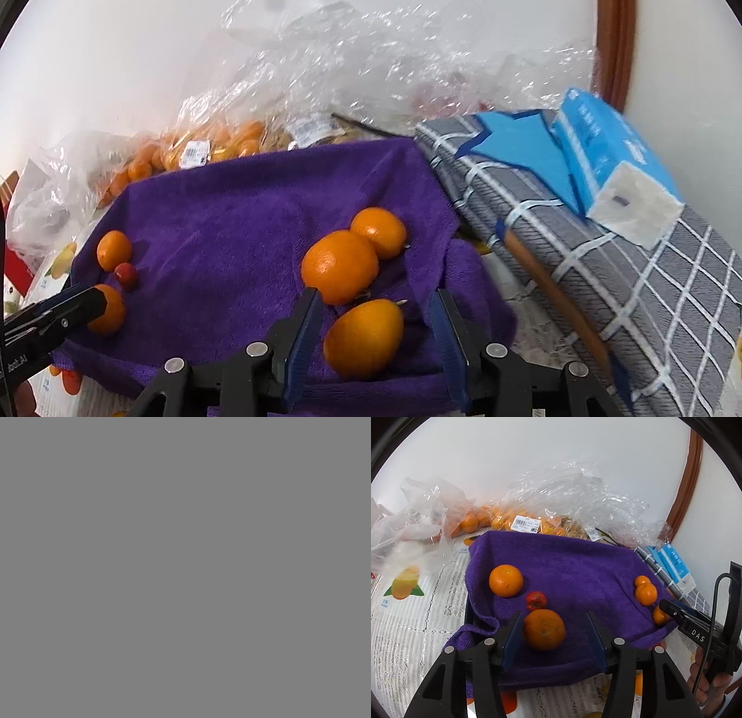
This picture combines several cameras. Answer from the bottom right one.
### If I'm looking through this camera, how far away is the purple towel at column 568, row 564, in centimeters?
25

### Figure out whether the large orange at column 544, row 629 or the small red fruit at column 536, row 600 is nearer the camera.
large orange

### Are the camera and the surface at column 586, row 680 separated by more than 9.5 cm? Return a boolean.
True

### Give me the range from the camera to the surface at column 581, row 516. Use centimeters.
33

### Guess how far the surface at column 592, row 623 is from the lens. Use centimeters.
9

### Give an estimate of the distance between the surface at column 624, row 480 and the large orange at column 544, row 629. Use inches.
19

